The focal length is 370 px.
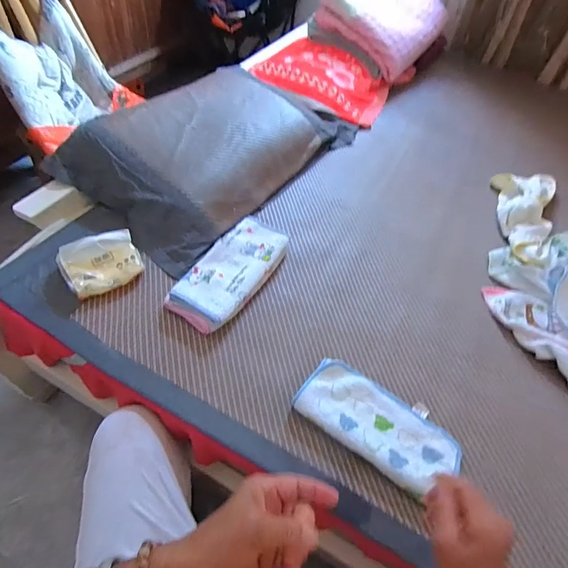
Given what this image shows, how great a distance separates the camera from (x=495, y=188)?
100.9cm

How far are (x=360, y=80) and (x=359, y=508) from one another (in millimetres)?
1217

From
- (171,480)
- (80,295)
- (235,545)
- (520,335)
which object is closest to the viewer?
(235,545)

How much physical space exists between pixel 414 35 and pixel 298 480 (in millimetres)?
1479

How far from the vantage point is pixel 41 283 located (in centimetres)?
66.4

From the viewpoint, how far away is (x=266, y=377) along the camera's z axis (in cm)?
61.4

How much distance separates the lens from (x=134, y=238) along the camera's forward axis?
729 millimetres

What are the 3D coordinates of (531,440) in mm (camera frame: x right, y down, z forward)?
(418, 265, 612)

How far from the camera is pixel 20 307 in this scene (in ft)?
2.084

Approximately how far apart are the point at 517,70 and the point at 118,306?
6.001ft

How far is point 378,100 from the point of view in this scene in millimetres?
1233

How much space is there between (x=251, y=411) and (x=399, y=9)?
146.3 cm

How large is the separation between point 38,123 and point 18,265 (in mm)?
694

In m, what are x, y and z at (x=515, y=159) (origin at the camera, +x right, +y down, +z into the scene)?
(0.711, -0.380, 1.128)

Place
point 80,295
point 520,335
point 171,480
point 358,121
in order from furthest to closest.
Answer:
point 358,121, point 520,335, point 80,295, point 171,480

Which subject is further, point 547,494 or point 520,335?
point 520,335

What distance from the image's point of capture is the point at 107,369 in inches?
23.53

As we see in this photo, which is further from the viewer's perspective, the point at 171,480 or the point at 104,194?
the point at 104,194

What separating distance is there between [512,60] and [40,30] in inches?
69.90

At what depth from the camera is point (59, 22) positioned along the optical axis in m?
1.205

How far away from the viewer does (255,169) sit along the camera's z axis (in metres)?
0.829

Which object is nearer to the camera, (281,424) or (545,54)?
(281,424)

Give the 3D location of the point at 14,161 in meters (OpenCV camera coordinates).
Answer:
(-0.970, -0.439, 1.332)
